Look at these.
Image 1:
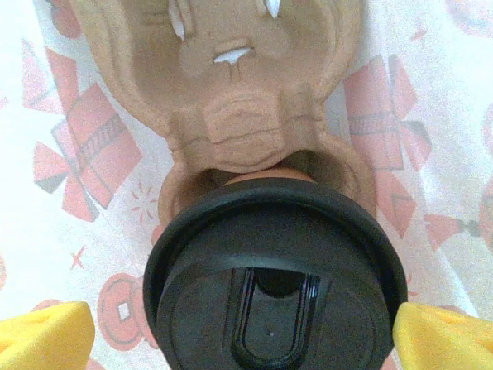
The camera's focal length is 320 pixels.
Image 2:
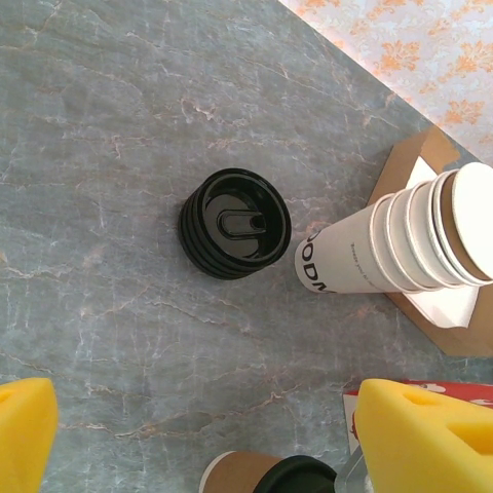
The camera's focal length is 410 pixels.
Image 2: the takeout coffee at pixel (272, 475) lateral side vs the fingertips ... Right
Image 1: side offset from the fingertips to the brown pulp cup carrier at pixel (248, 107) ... 0.2 centimetres to the right
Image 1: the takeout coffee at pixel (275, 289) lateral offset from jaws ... 1.0 centimetres to the right
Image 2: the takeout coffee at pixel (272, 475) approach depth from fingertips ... 10.0 centimetres
